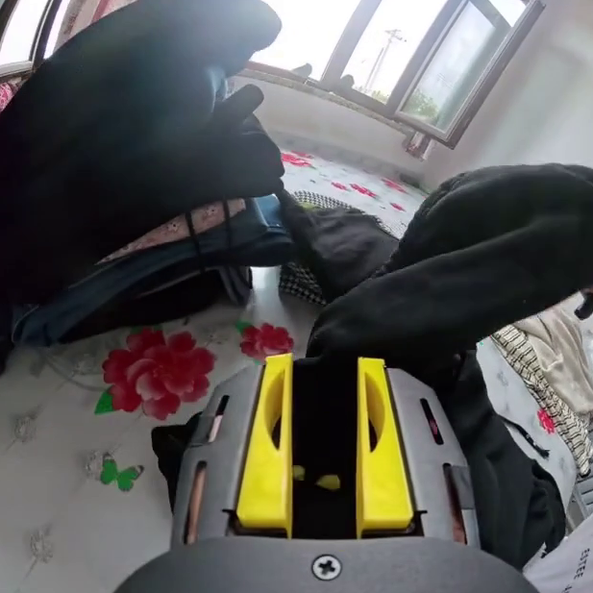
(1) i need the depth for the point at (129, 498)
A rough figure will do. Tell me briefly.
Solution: 230 mm.
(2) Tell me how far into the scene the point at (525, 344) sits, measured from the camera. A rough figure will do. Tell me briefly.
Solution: 705 mm or so.
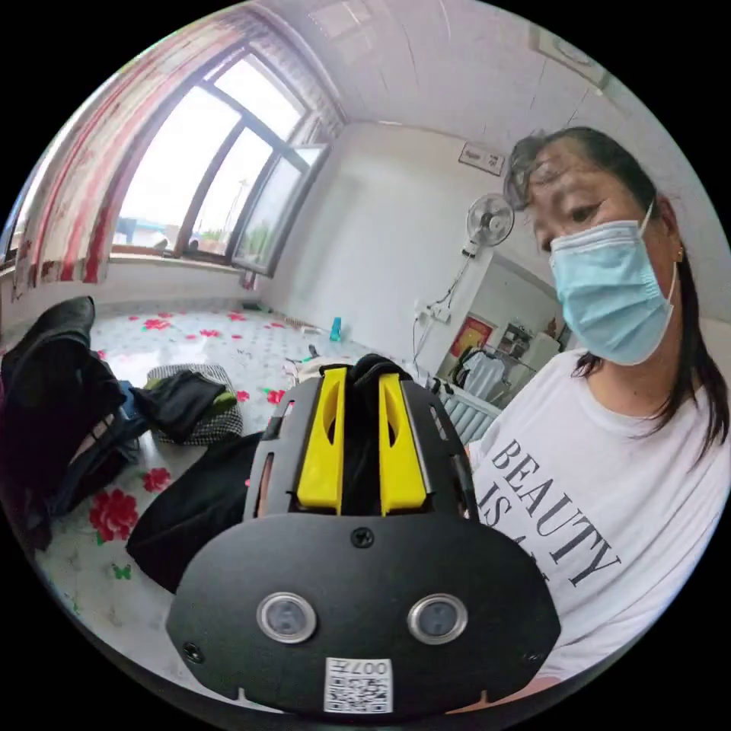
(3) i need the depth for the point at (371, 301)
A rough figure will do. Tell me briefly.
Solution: 2261 mm.
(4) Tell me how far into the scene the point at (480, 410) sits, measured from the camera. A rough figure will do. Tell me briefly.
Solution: 2129 mm or so.
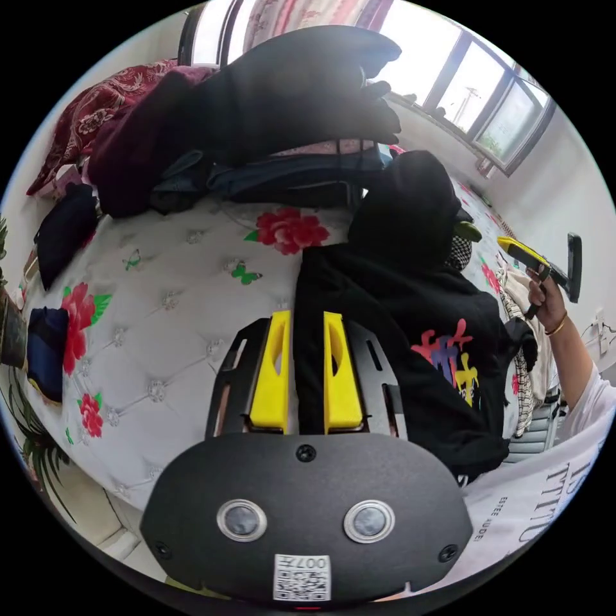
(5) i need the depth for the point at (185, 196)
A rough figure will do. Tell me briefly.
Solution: 338 mm.
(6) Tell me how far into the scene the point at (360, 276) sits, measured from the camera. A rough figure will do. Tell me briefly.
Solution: 339 mm or so.
